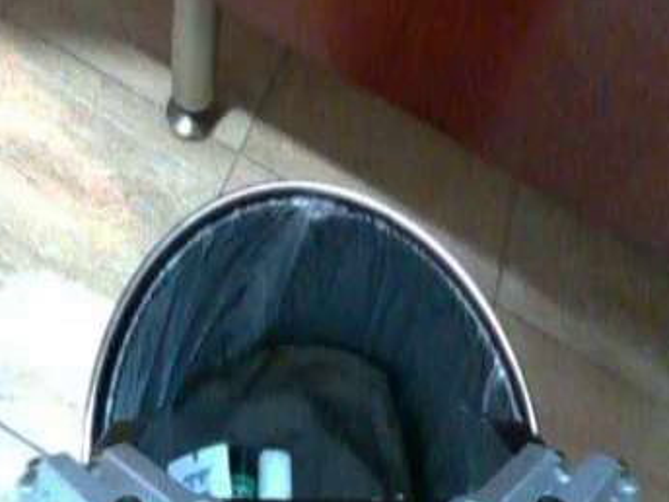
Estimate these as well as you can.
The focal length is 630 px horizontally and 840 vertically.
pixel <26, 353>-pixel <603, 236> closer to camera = pixel <26, 353>
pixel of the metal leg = <191, 57>
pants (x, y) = not in view
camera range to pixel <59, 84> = 68 cm
